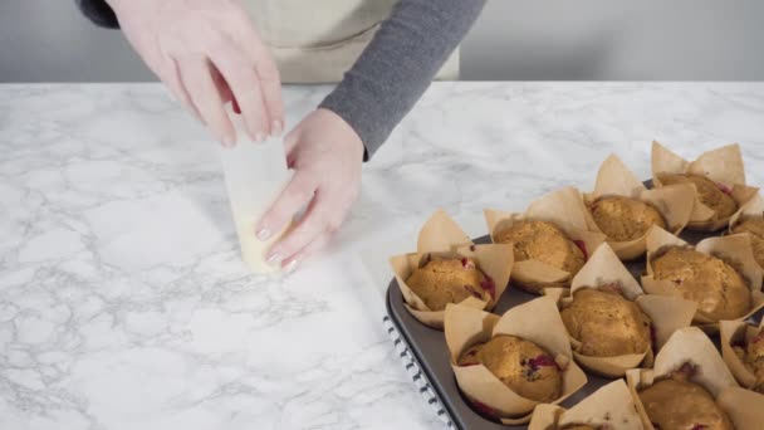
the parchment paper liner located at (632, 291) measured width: 8 centimetres
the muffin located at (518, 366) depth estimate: 72 centimetres
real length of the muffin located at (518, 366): 7 centimetres
